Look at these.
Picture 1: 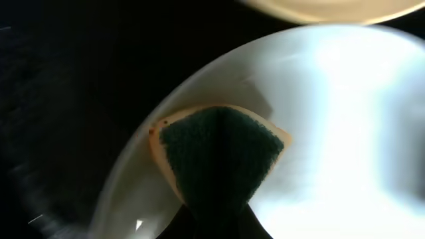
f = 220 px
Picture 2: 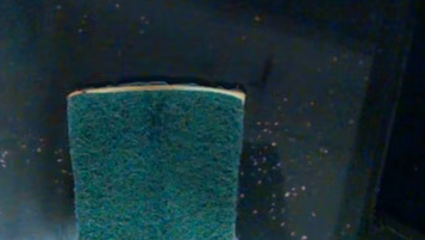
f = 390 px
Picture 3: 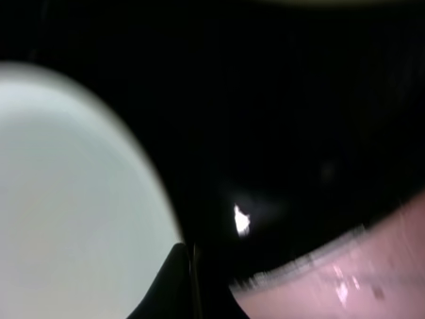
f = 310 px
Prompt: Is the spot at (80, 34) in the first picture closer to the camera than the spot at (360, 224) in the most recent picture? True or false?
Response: true

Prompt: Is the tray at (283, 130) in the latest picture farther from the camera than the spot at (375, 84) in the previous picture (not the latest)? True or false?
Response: false

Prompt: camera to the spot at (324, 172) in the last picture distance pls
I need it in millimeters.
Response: about 117 mm

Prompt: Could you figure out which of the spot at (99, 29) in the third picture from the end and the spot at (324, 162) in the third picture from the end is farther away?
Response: the spot at (324, 162) in the third picture from the end

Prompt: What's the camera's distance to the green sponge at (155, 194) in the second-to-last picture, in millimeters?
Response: about 129 mm

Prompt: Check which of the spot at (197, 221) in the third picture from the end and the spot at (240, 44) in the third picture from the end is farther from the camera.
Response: the spot at (240, 44) in the third picture from the end

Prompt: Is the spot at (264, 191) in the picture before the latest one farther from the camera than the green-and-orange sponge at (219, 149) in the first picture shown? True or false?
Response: true

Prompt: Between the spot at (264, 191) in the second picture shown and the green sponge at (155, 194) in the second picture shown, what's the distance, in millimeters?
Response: about 43 mm

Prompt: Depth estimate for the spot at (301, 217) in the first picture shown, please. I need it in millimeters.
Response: about 104 mm

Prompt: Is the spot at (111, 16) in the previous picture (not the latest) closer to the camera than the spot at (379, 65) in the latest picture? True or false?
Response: false

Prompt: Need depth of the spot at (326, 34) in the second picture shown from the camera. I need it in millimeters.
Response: about 147 mm

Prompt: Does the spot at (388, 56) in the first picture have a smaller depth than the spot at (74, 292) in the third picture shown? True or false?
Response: true

